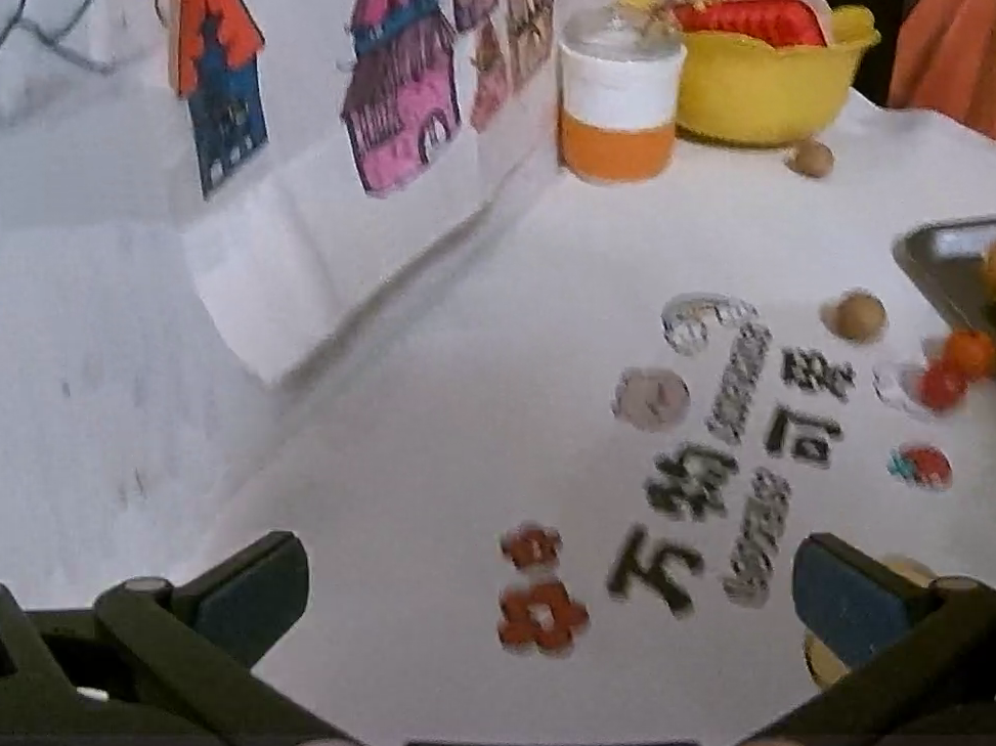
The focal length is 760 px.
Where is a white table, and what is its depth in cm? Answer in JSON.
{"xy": [407, 482], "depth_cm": 29.8}
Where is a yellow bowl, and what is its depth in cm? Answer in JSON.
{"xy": [770, 87], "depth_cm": 49.7}
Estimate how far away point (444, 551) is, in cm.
27.2
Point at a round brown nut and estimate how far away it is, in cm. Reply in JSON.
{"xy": [857, 317], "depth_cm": 36.2}
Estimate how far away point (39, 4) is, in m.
0.158
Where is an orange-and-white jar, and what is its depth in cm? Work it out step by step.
Pixel: (621, 107)
Edges: (558, 94), (677, 94)
Size in the image = 677 − 558 = 119 px
Physical size ≈ 7.8 cm
Depth = focal length × physical size / size in the image = 760 × 7.8 / 119 = 49.8 cm
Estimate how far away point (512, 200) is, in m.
0.468
